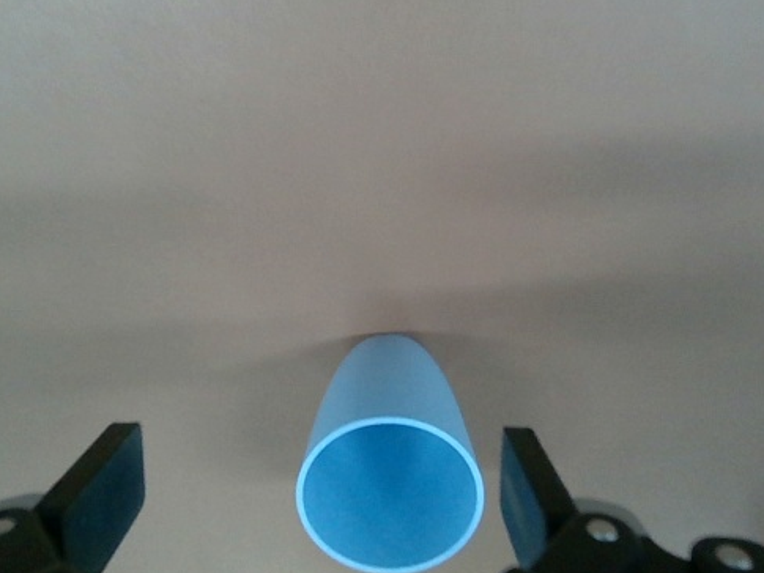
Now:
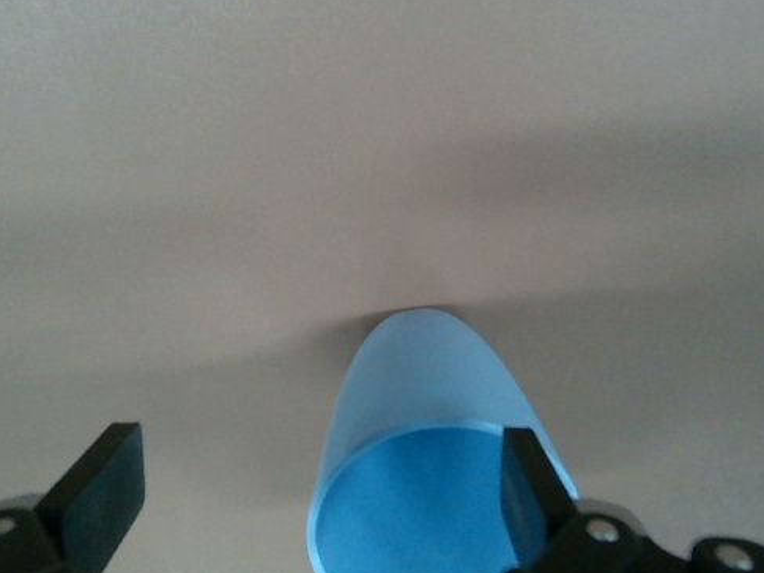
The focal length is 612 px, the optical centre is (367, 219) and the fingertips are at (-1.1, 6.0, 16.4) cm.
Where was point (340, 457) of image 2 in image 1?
[321, 437]
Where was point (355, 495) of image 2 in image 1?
[332, 470]
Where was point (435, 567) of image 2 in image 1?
[393, 534]
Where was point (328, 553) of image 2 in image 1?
[313, 515]
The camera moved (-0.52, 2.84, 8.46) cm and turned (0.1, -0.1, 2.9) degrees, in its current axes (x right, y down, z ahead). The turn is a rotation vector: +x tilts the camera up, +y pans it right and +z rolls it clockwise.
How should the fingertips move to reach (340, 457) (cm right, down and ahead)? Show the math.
Match in image 1: (321, 437)
Lens distortion: small, but the point shifts too little to triangulate reliably
Estimated depth ≈ 17.2 cm
Right of the camera = (x − centre x) × depth ÷ focal length = (340 − 367) × 17.2 ÷ 612 = -0.8 cm
Down from the camera = (y − centre y) × depth ÷ focal length = (457 − 219) × 17.2 ÷ 612 = 6.7 cm
Offset = (right, down, depth) − fingertips = (-0.8, 6.7, 17.2) − (-1.1, 6.0, 16.4) = (0.3, 0.7, 0.8) cm
Is that point where the fingertips would close? maybe
